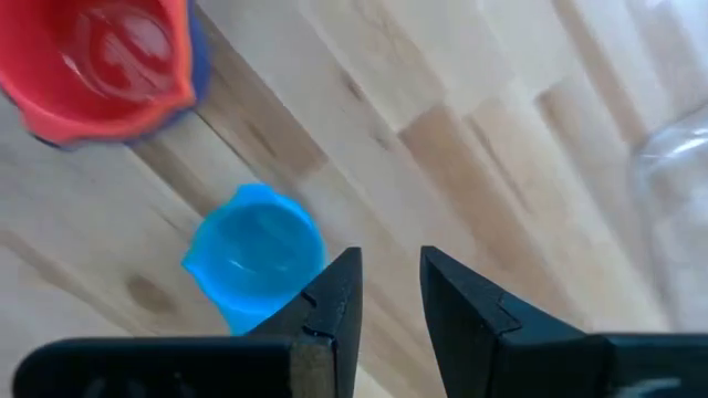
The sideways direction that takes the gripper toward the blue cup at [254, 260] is left.
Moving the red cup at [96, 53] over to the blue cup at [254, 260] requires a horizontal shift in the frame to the right.
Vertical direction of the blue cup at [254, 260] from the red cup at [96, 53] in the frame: down
